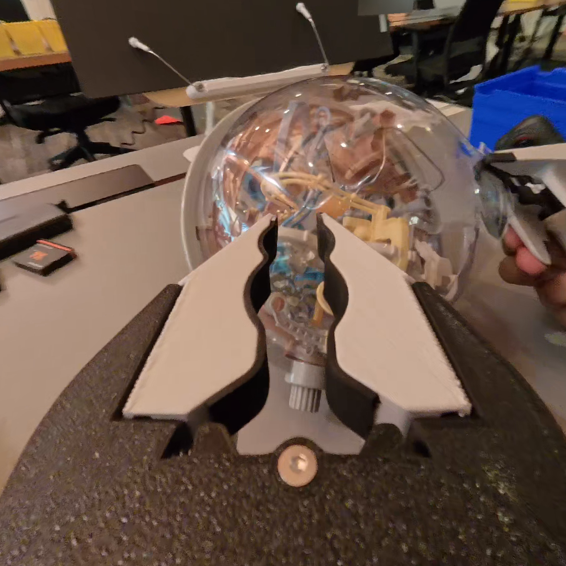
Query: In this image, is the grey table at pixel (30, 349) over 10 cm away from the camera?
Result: Yes.
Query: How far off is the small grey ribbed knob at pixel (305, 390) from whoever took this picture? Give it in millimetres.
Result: 193 mm.
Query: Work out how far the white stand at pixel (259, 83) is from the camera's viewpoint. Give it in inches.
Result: 17.6 in.
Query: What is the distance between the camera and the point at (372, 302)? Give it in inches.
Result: 3.5 in.
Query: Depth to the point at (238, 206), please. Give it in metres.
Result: 0.174 m.
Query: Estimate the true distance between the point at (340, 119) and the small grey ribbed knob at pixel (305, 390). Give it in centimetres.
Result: 15.0 cm.
